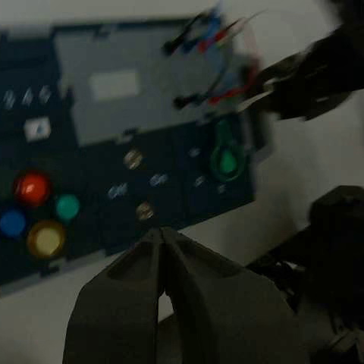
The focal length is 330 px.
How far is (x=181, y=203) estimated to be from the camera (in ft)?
1.161

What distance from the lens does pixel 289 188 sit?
56.1cm

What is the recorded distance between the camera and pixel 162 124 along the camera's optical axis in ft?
1.112

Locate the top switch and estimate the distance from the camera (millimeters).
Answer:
[132,158], 320 millimeters

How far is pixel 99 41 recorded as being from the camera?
297 millimetres

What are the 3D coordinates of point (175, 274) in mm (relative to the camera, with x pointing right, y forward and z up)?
(-2, 112, -32)

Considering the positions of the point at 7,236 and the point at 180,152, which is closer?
the point at 7,236

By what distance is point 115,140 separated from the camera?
12.21 inches

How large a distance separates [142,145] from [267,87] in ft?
0.471

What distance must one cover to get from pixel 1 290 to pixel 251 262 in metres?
0.372

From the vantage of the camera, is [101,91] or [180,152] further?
[180,152]

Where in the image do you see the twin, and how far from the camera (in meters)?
[144,210], 0.328 meters

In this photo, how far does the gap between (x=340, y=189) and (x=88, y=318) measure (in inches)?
20.59

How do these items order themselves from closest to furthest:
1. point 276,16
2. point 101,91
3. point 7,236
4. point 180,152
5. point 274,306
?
point 274,306, point 7,236, point 101,91, point 180,152, point 276,16

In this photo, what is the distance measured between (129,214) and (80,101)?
0.116m

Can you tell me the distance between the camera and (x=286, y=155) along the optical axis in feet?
1.810

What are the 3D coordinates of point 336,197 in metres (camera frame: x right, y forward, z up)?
(0.218, 0.501, -0.022)

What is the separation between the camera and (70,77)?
283 mm

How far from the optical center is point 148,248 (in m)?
0.112
